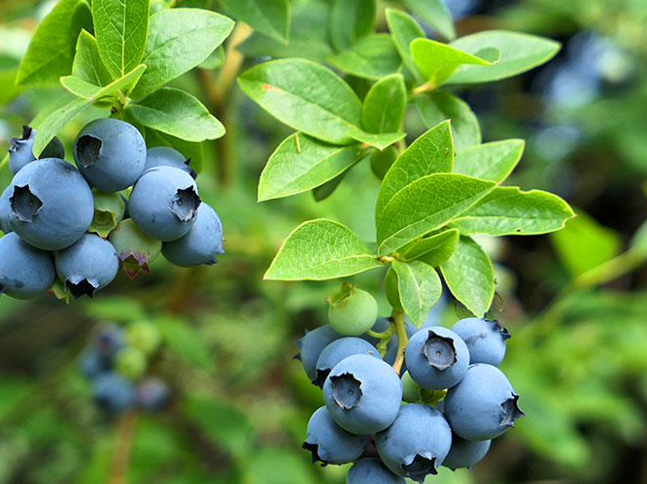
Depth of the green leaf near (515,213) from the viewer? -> Close to 159 mm.
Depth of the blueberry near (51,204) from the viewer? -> Close to 142 mm.
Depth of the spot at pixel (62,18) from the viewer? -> Close to 159 mm.
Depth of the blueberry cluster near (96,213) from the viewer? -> Close to 155 mm.
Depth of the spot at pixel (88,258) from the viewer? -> Close to 146 mm.
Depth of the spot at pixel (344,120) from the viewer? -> Close to 175 mm.
